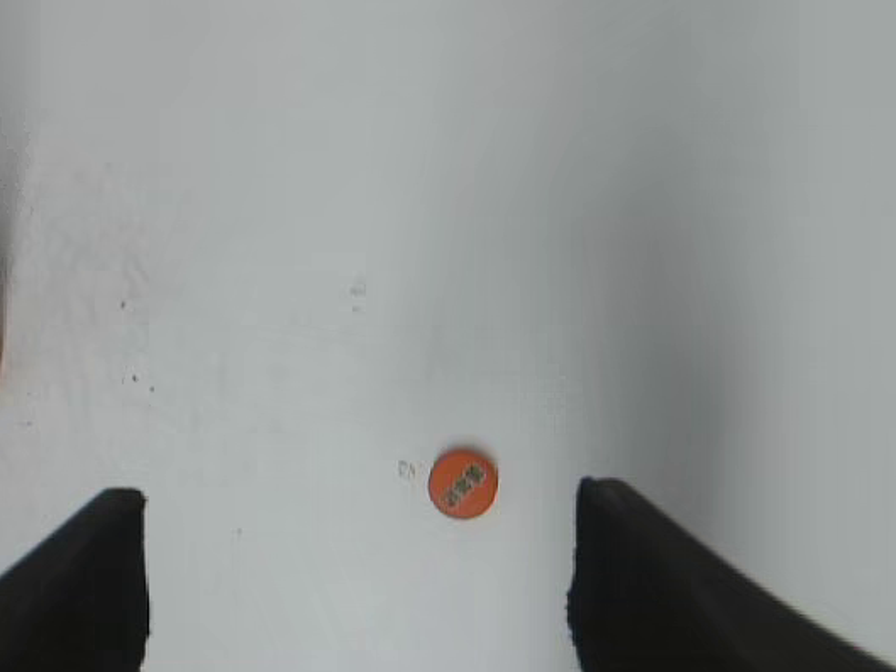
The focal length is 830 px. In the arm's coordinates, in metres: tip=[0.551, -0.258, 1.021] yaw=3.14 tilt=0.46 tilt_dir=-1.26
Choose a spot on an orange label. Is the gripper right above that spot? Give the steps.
Orange label: at (464, 474)
Going straight down, the gripper lands at: (438, 440)
Offset right in the image: about 0.012 m
Offset up in the image: about -0.013 m
Image right, in the arm's axes = (cos(yaw), sin(yaw)) = (cos(3.14), sin(3.14)) = (-1.000, 0.002)
Image up, in the arm's axes = (-sin(yaw), cos(yaw)) = (-0.002, -1.000)
Move = offset right * image right + offset up * image up = 0.012 * (-1.000, 0.002) + (-0.013) * (-0.002, -1.000) = (-0.012, 0.013) m
New position = tip + move = (0.551, -0.258) + (-0.012, 0.013) = (0.539, -0.245) m
Distance to move = sqrt((-0.012)^2 + 0.013^2) = 0.018 m
Lined up (within 0.02 m)? 0.018 < 0.02, so yes
